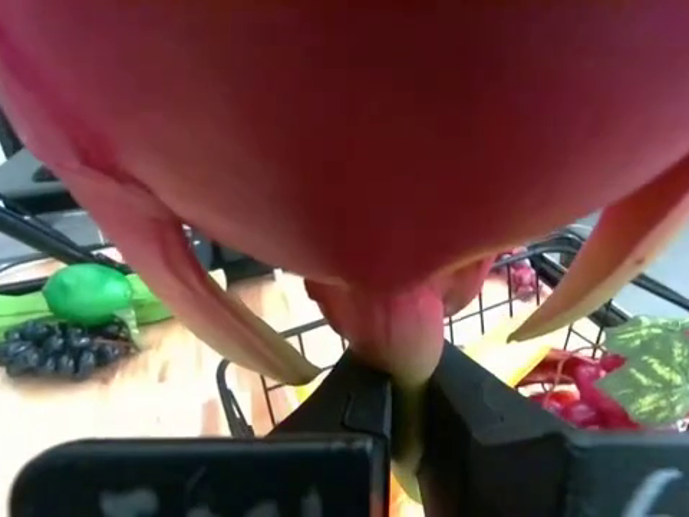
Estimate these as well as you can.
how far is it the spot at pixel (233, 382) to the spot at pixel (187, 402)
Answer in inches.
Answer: 1.7 inches
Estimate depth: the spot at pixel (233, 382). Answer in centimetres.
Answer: 44.5 centimetres
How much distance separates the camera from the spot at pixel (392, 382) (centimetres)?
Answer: 7.8 centimetres
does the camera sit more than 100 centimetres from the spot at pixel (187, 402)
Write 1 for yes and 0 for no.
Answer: 0
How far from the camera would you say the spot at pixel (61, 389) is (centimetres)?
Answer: 45.2 centimetres
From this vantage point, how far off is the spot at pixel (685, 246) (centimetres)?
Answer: 219.5 centimetres
